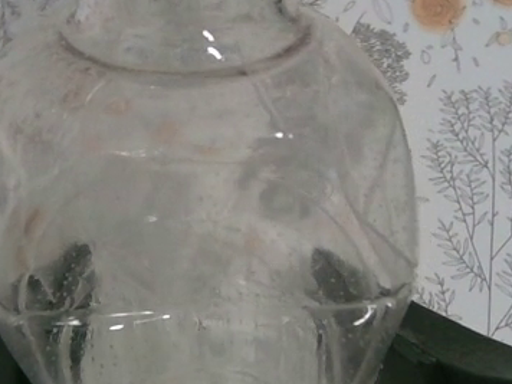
So how far is pixel <430, 7> from pixel <357, 95>?
A: 7.0 cm
B: 14.0 cm
C: 28.2 cm
A: 7.0 cm
what's the gap in depth from pixel <406, 328> to pixel <466, 288>
A: 40.3 cm
B: 23.7 cm
C: 68.7 cm
D: 13.9 cm
B: 23.7 cm
What's the distance between pixel <406, 328> and pixel <466, 288>?
A: 15.7 cm
B: 25.7 cm
B: 25.7 cm
For this image, is pixel <430, 7> less than 22 cm away from the camera?
A: No
B: Yes
A: No
